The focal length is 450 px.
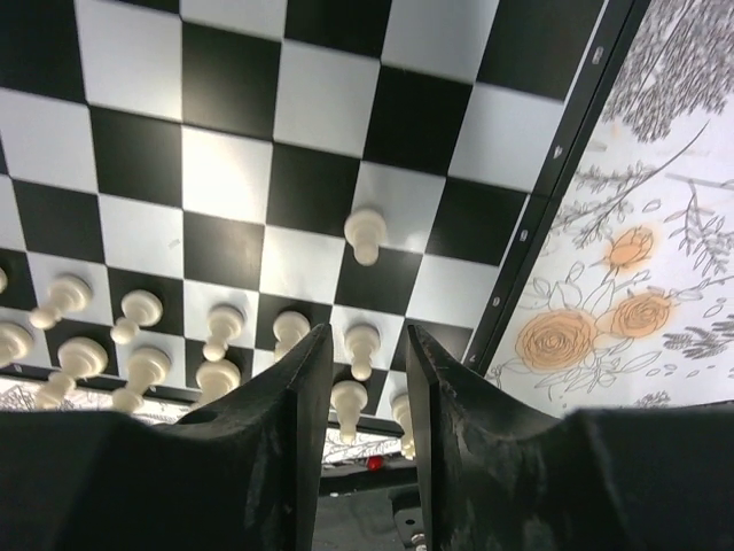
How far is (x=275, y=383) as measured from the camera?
9.4 cm

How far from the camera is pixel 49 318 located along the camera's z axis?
171 mm

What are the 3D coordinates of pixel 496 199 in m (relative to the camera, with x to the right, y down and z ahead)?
(0.046, -0.030, 0.168)

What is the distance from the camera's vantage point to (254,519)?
64 mm

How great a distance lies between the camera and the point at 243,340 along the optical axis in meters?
0.203

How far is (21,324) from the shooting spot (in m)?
0.199

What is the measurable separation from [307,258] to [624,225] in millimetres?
135

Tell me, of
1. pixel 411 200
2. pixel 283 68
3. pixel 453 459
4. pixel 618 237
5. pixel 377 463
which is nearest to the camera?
pixel 453 459

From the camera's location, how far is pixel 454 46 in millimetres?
141

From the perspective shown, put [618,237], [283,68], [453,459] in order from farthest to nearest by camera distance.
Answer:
[618,237], [283,68], [453,459]

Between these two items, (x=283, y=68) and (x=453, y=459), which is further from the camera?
(x=283, y=68)

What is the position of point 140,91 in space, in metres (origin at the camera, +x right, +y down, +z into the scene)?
(-0.077, -0.063, 0.148)

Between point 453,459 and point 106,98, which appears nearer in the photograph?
point 453,459

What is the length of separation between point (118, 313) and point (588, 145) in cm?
20.8

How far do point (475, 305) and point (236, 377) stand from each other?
113mm

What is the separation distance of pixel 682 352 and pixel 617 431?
9.47 inches

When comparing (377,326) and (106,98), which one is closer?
(106,98)

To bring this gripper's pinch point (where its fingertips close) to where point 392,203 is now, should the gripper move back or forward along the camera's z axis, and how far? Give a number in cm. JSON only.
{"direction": "forward", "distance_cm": 2.0}

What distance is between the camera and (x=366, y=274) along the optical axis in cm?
18.5

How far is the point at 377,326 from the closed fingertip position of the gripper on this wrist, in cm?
5.0

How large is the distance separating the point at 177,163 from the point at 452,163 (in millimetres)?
99

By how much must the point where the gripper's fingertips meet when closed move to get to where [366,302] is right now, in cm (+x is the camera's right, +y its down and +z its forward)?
(0.0, -1.0, 4.3)

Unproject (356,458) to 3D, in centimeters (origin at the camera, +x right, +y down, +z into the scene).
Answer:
(-1.0, 11.5, 28.9)

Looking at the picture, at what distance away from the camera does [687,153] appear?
17.5 cm

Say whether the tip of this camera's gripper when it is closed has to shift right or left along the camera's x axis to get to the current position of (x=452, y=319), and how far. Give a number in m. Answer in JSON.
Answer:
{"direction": "right", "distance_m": 0.037}

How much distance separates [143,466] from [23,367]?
0.754ft

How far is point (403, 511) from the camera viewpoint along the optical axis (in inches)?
11.16
